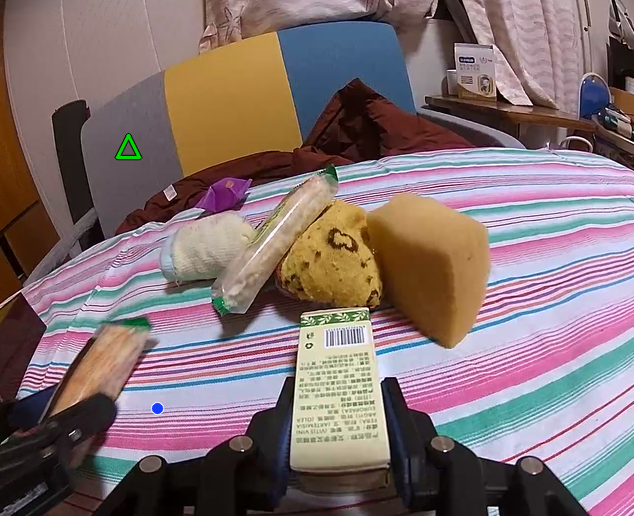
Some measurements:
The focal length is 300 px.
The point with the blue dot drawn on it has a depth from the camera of 0.133 m.
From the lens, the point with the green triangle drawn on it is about 0.812 m away.
